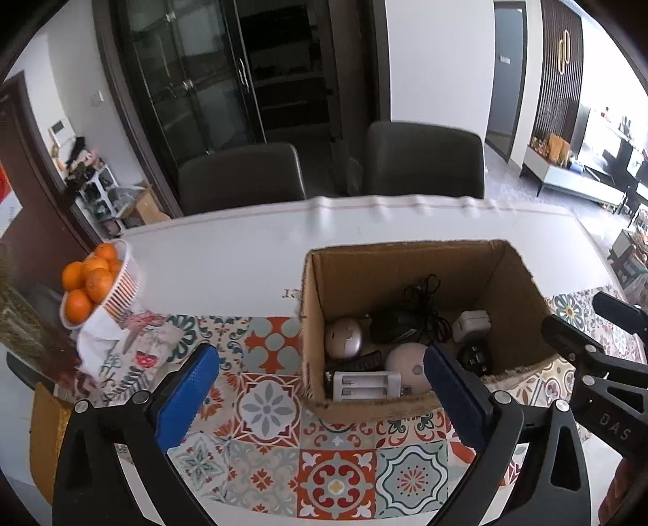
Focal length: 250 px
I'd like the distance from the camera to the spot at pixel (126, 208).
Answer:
127.8cm from the camera.
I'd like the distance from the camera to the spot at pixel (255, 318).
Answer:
38.4cm from the camera.
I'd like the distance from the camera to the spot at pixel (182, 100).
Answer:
104.9cm from the camera.
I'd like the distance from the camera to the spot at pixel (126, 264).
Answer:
40.7cm from the camera.
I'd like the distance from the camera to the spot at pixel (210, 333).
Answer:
37.5cm from the camera.
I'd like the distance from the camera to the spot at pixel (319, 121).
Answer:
277.3cm from the camera.
